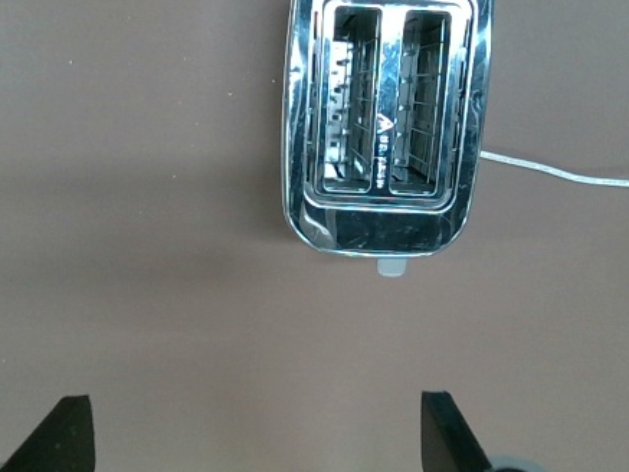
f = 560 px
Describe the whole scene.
A shiny metal toaster with two empty slots sits on a plain brownish-grey surface, with a pale cord running off to the right. Two dark gripper fingers reach in from the bottom edge, and a few tiny light specks are scattered on the surface.

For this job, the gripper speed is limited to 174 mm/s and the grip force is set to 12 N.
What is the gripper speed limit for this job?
174 mm/s

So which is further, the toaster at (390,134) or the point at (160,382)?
the point at (160,382)

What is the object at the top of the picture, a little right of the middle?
It is a shiny two-slot toaster seen from above.

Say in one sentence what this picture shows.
The picture shows a top-down view of a two-slot toaster on a plain surface, with a gripper's dark fingers at the bottom edge.

